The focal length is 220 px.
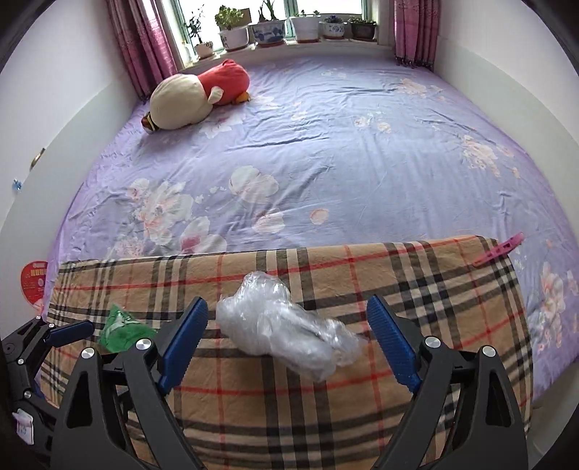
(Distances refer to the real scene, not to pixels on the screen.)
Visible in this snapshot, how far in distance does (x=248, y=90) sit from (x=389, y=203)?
36.83 inches

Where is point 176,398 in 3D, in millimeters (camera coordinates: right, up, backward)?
(-82, -117, -115)

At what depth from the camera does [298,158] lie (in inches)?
23.81

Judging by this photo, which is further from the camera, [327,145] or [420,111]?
[420,111]

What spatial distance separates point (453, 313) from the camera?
0.12 metres

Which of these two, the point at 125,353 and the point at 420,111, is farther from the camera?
the point at 420,111

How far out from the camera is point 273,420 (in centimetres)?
10.5

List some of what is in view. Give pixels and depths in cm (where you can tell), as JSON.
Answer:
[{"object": "pink clip", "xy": [503, 249]}, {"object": "purple floral bedsheet", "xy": [325, 162], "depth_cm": 58.4}, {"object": "plush toy", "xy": [195, 97], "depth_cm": 74.6}, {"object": "green package", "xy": [121, 329], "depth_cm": 14.0}, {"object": "crumpled clear plastic wad", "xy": [285, 325]}]

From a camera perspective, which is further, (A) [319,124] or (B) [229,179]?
(A) [319,124]

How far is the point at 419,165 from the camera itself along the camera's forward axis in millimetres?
554

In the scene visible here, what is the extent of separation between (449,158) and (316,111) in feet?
1.72

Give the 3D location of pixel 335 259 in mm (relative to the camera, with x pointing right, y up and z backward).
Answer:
(35, -16, -164)

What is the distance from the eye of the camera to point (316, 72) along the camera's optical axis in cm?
100.3

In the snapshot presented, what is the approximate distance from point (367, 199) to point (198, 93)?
31.99 inches

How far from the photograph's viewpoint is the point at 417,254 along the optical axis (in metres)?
0.16

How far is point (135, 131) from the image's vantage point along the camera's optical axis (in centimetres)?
92.2

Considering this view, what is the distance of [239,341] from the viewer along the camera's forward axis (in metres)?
0.12

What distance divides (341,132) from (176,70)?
1.34 metres
